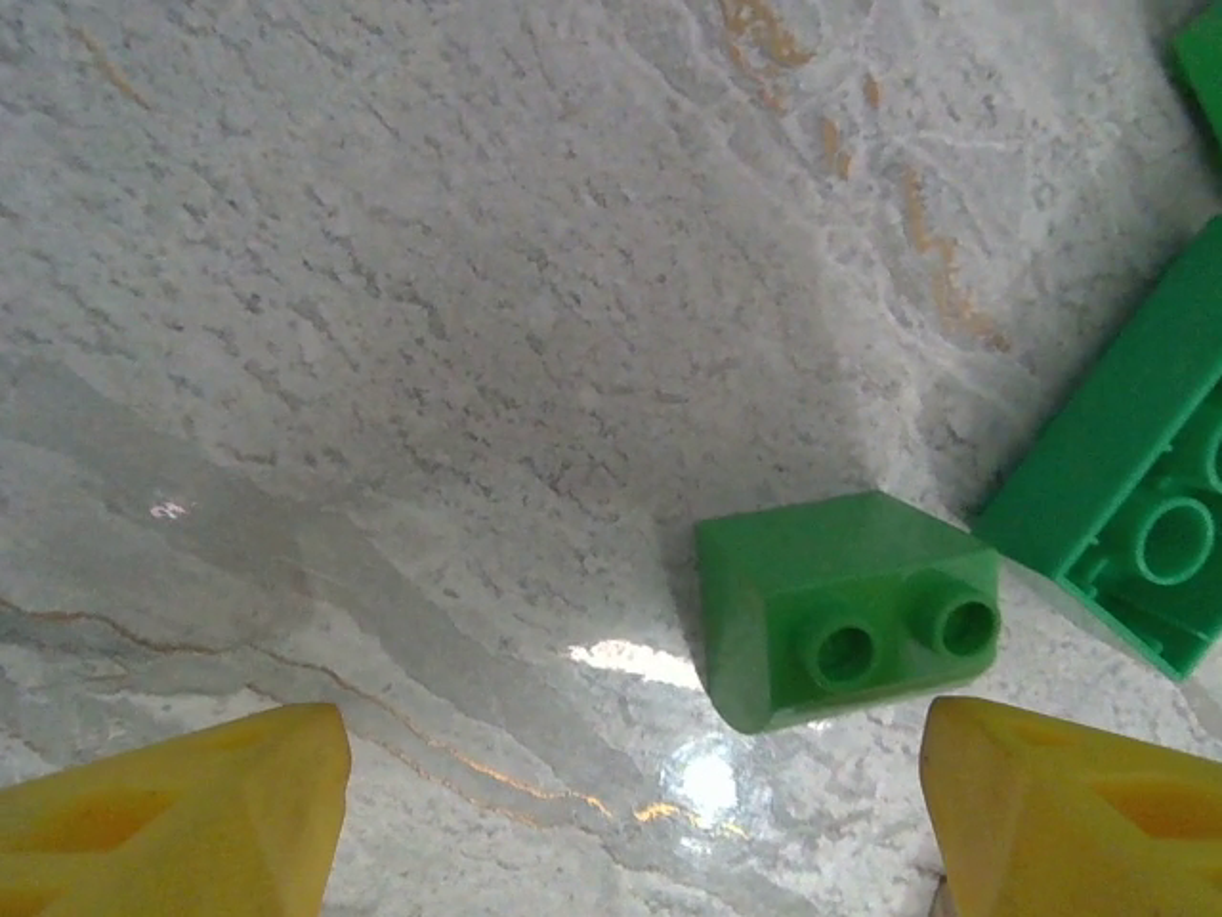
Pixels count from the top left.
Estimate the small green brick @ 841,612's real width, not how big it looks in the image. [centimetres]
4 centimetres.
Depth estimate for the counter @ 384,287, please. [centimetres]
10 centimetres.
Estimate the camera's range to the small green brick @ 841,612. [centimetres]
9 centimetres.
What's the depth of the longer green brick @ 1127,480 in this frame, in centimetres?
10 centimetres.
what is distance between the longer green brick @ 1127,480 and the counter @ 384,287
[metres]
0.10 metres.
